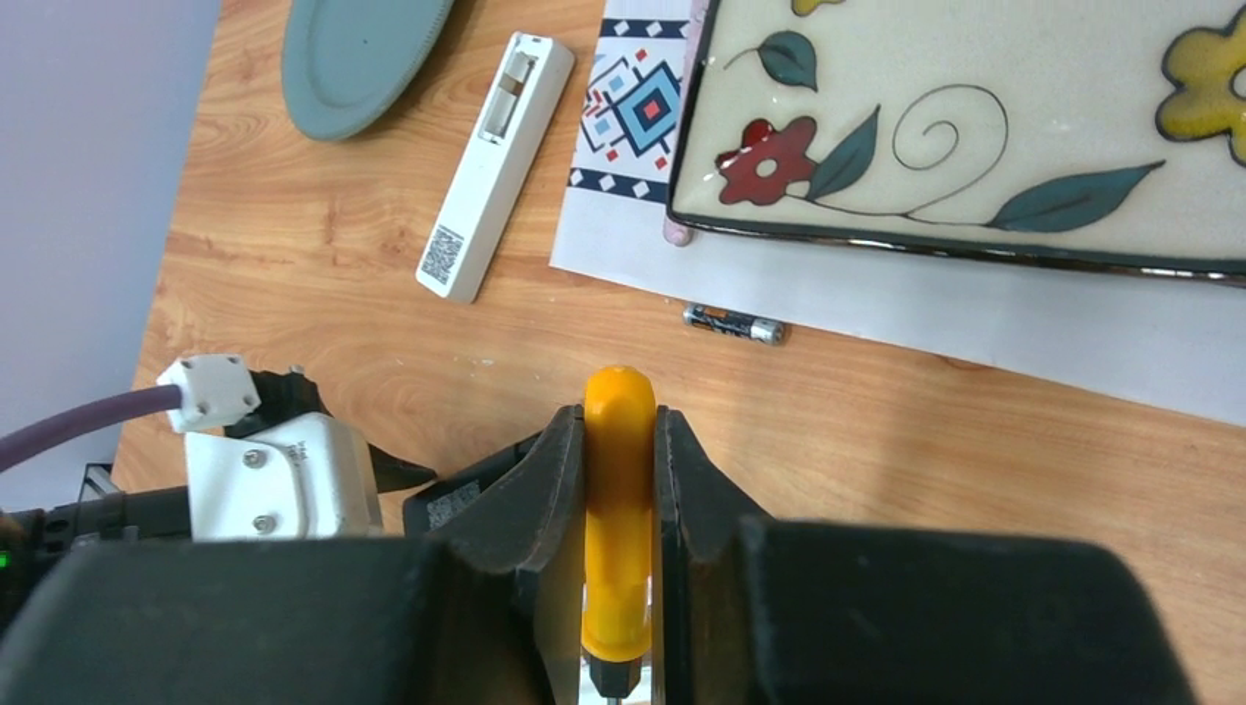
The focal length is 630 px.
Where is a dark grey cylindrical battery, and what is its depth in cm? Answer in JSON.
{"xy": [703, 316], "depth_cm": 26.3}
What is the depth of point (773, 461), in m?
0.245
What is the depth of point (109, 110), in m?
0.635
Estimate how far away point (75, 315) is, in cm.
64.3
